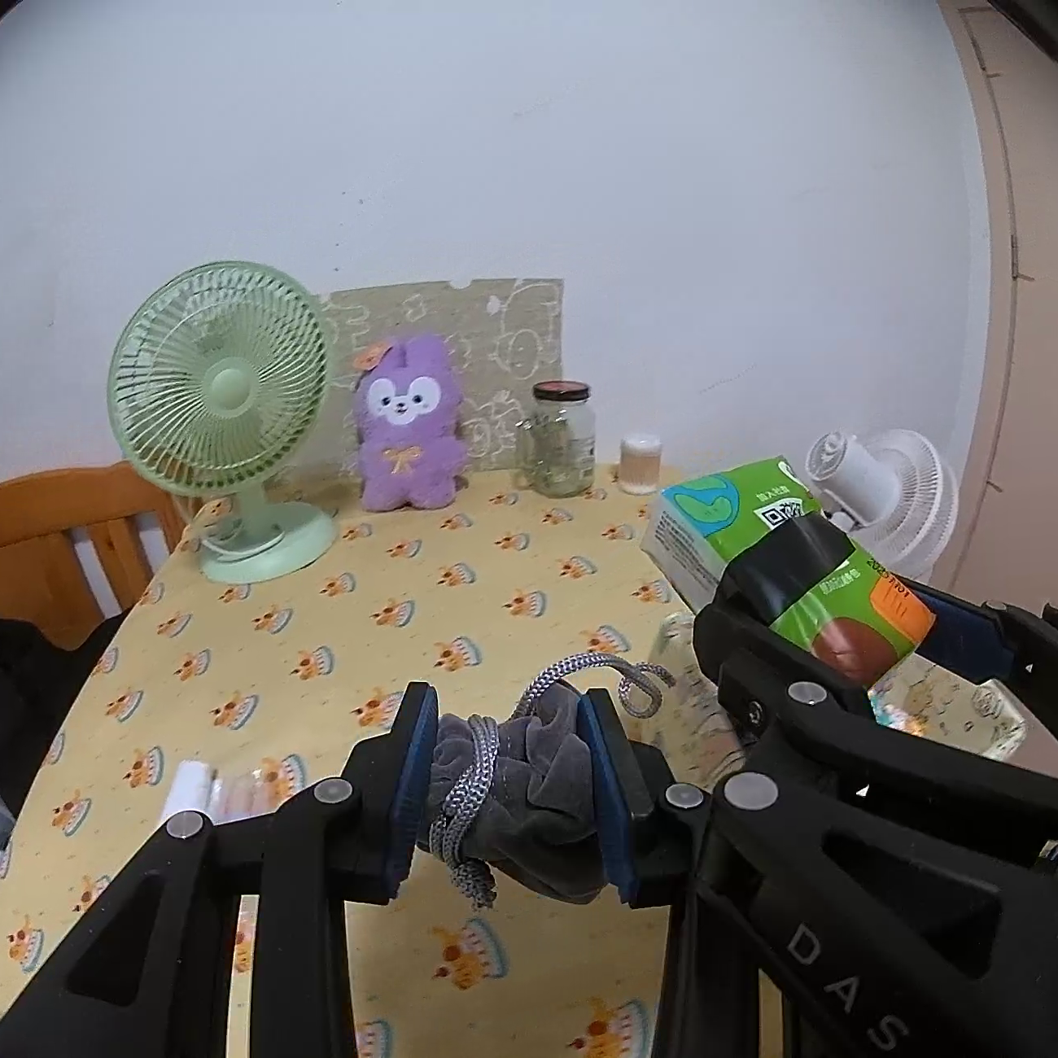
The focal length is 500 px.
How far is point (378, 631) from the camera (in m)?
0.41
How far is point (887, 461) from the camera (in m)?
0.65
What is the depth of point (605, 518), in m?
0.58
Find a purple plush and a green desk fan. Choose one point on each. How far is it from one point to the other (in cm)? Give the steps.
Purple plush: pixel (409, 398), depth ≈ 57.7 cm
Green desk fan: pixel (220, 373), depth ≈ 34.2 cm
Difference in the image plane ≈ 12.8 cm
Depth difference = 57.7 − 34.2 = 23.5 cm
Total distance = √(difference in the image plane² + depth difference²) = √(12.8² + 23.5²) = 26.8 cm
